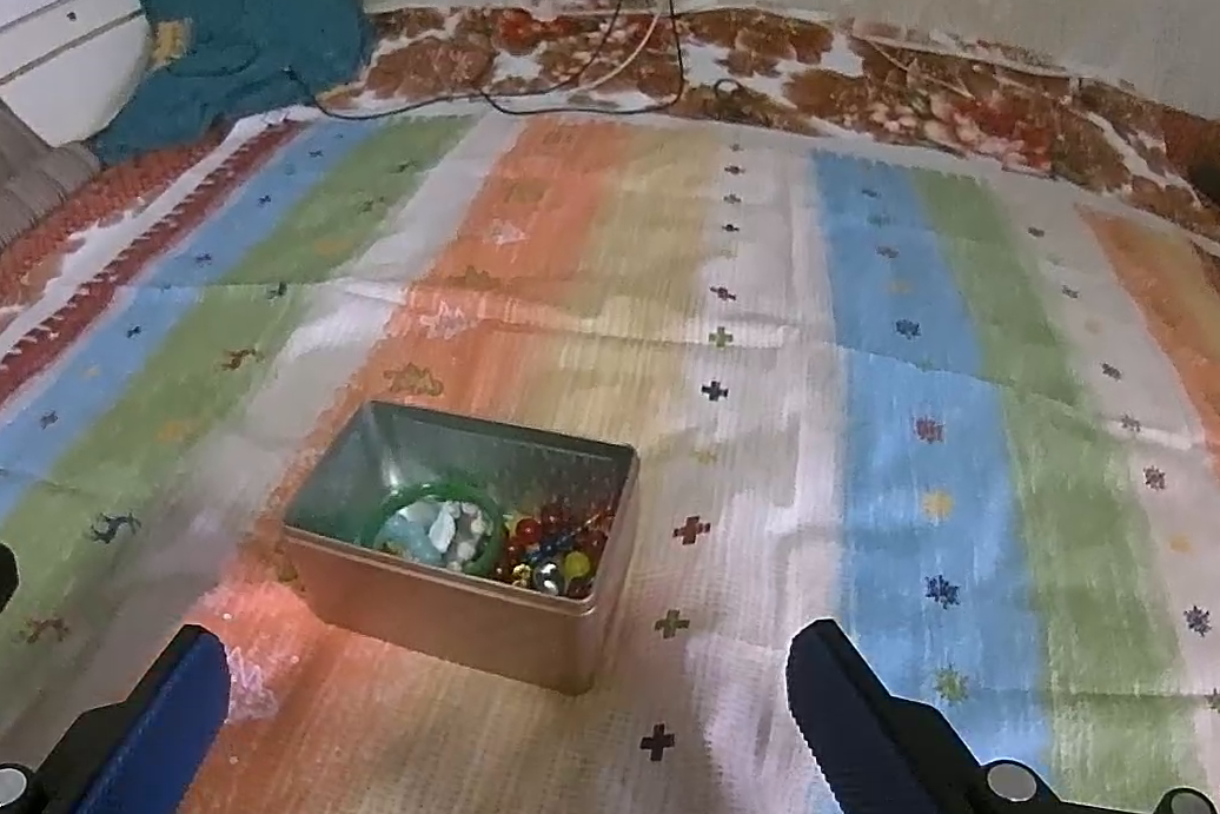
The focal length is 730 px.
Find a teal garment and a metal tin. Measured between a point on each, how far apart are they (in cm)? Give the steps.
Teal garment: at (263, 8), depth ~ 96.2 cm
Metal tin: at (485, 626), depth ~ 29.2 cm
Gap in the image plane ~ 86.7 cm
Depth gap = 96.2 - 29.2 = 67.0 cm
Total distance = sqrt(gap in the image plane**2 + depth gap**2) = sqrt(86.7**2 + 67.0**2) = 109.6 cm
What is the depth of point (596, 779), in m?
0.270
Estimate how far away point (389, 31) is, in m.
1.030
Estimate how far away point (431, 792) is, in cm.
26.8
